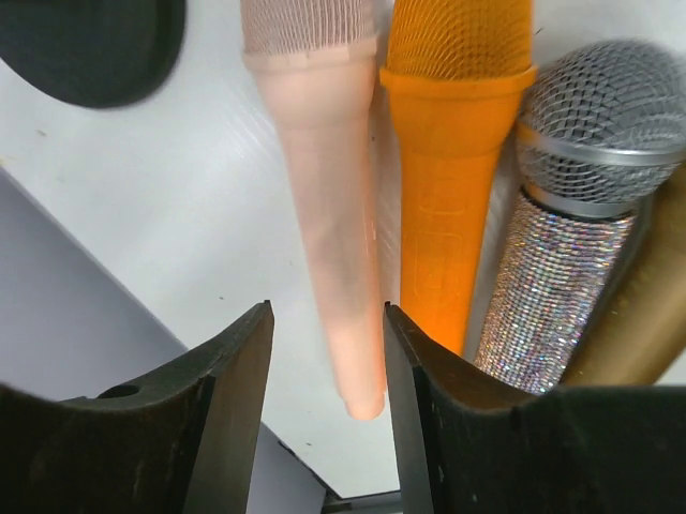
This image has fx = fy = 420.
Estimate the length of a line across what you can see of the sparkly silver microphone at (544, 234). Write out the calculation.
True size ≈ 13.5 cm
Edge pixels: (477, 352), (652, 45)
Apparent size = √((652 − 477)² + (352 − 45)²) = 353 px
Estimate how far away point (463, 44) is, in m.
0.120
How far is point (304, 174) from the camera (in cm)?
16.1
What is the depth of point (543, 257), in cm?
15.2
